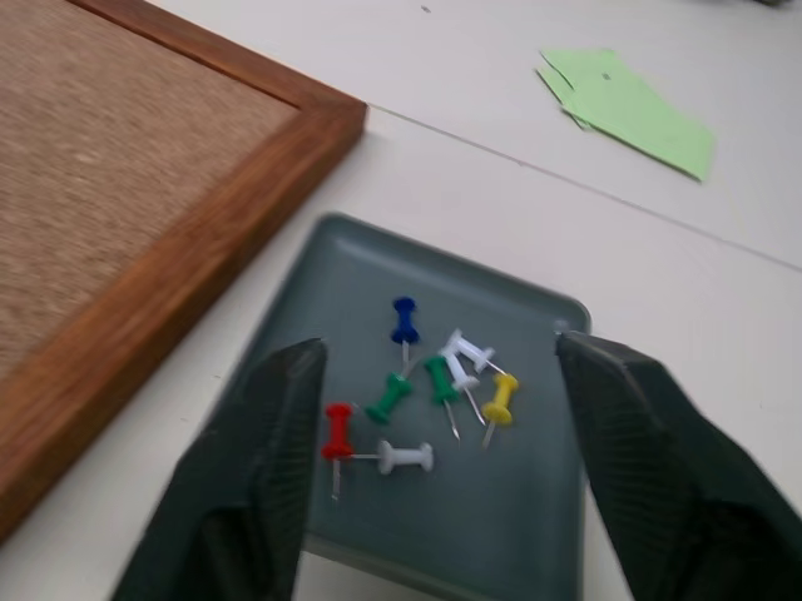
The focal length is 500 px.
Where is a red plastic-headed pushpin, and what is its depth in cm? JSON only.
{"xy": [338, 450], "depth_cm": 11.9}
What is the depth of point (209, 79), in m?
0.177
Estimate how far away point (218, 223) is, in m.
0.136
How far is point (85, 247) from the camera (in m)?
0.126
